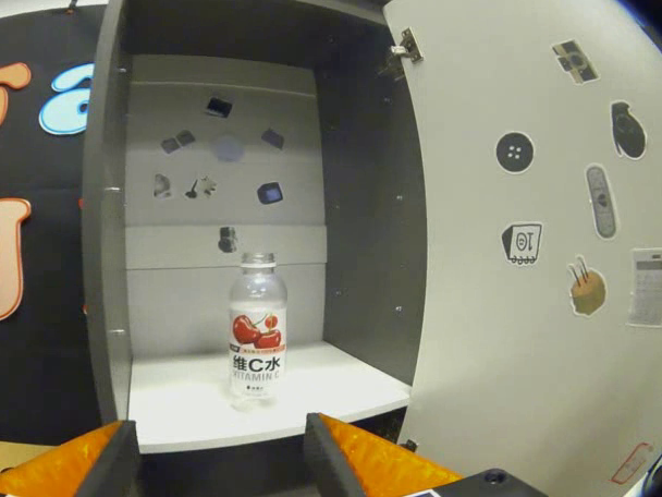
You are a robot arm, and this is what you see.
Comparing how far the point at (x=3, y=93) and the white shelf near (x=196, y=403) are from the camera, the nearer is the white shelf near (x=196, y=403).
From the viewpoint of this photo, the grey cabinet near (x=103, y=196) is 24 centimeters away.
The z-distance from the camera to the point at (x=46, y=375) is 56 centimeters.
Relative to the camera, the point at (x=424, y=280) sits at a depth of 45 centimeters.
